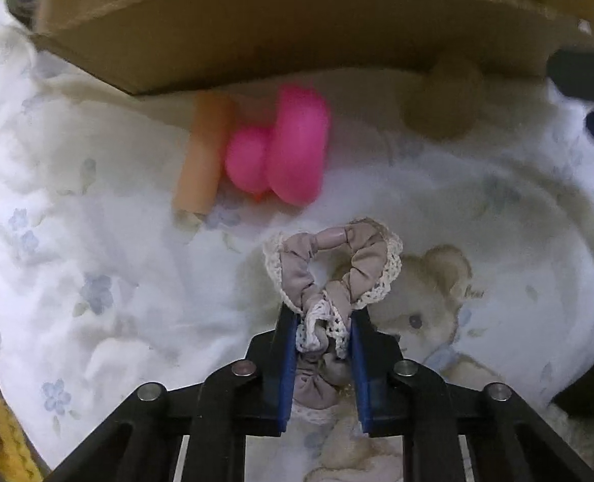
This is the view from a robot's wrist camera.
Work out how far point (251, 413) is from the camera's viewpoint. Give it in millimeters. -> 68 millimeters
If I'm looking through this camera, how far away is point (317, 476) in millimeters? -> 125 millimeters
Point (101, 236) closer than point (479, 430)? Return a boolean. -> false
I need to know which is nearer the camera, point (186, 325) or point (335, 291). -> point (335, 291)
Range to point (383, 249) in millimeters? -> 116 millimeters
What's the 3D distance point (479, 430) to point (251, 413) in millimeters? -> 57 millimeters
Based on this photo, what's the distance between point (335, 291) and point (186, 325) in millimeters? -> 71 millimeters
